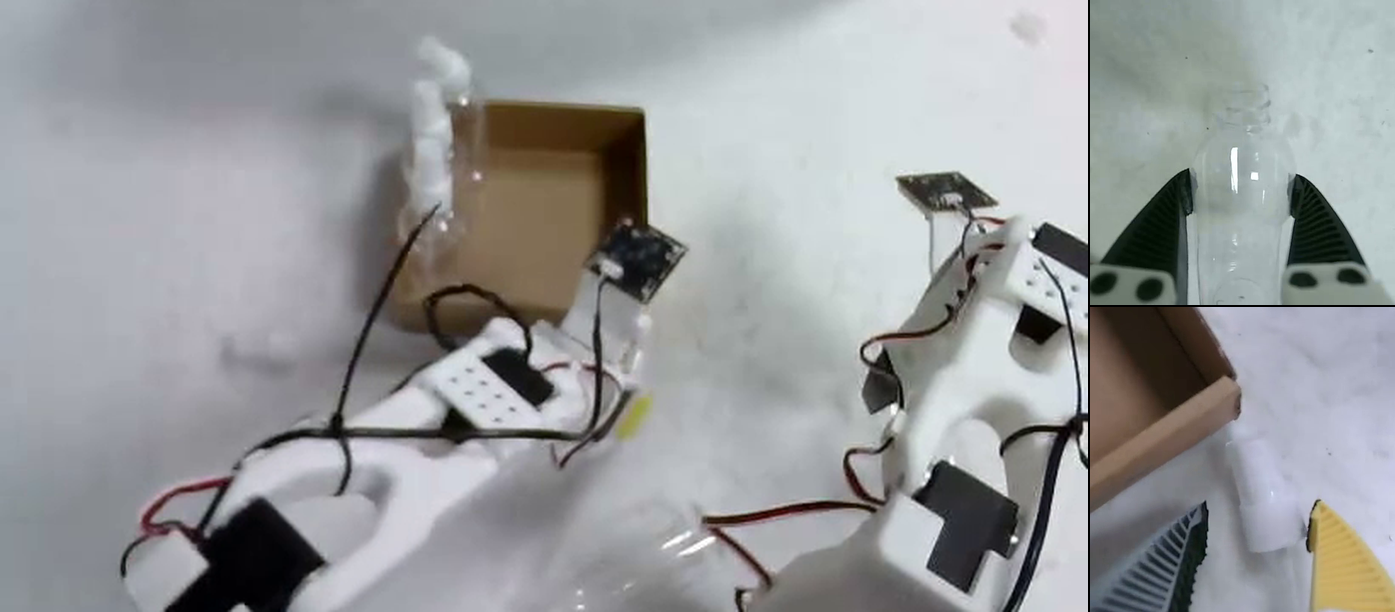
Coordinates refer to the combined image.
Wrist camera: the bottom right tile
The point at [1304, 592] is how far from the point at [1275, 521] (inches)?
Estimated: 1.5 in.
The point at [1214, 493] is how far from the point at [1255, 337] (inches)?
Estimated: 2.8 in.
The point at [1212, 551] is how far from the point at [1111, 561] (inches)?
Estimated: 1.6 in.
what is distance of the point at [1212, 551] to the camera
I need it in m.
0.138 m.
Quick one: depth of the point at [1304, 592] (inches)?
About 5.4 in.
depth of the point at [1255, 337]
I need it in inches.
It's about 5.8 in away.
